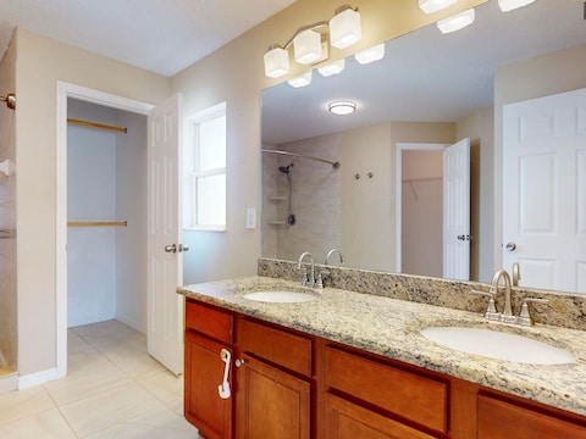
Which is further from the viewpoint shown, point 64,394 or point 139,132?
point 139,132

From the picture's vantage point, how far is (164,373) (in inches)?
104

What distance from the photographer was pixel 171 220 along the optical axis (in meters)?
2.55

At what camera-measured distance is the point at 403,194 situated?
5.42 ft

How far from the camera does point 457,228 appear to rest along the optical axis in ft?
4.83

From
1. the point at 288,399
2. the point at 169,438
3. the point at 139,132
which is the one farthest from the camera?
the point at 139,132

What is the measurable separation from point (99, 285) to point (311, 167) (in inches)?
119

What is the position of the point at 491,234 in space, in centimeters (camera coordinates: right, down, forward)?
(78, 6, 134)

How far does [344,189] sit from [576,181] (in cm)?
102

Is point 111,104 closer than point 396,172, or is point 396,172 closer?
point 396,172

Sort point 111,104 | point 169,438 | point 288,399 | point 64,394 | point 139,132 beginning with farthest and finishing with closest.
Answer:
point 139,132
point 111,104
point 64,394
point 169,438
point 288,399

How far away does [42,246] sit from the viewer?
98.1 inches

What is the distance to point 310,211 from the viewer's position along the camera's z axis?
2.06 meters

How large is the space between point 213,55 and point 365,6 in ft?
4.35

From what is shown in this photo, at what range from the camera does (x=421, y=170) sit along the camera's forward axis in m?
1.59

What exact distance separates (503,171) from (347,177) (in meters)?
0.77

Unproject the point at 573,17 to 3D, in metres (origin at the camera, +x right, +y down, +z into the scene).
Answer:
(0.93, -0.67, 1.11)

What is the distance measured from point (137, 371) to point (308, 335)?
2.04 meters

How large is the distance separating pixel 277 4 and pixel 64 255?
2.20 meters

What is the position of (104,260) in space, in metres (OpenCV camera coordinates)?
(-2.01, 0.44, 3.92)

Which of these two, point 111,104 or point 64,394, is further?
point 111,104

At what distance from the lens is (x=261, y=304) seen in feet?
4.84

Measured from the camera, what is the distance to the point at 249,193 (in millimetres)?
2289
